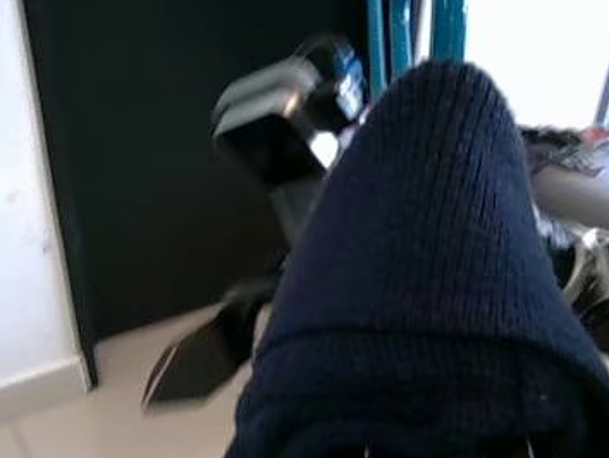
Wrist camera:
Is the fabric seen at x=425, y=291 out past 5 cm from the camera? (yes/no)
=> Yes.
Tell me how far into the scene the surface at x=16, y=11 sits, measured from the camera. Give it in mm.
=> 1168
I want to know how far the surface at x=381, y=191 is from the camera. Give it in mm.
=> 93
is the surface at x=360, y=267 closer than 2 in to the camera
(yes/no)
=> No.
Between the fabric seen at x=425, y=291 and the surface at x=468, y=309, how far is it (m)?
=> 0.005
